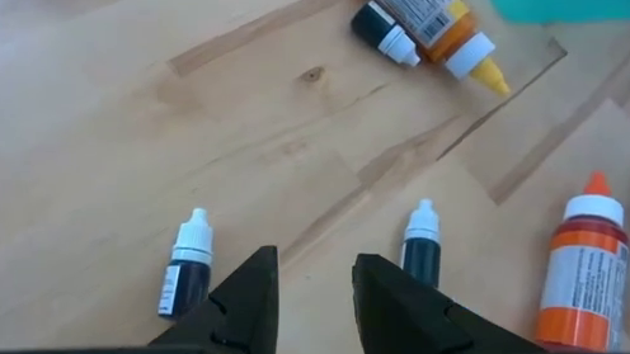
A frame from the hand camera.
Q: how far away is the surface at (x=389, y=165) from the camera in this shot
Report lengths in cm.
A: 23.9 centimetres
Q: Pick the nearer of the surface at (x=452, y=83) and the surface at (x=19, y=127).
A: the surface at (x=19, y=127)
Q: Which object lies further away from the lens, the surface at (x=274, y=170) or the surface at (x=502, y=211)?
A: the surface at (x=502, y=211)
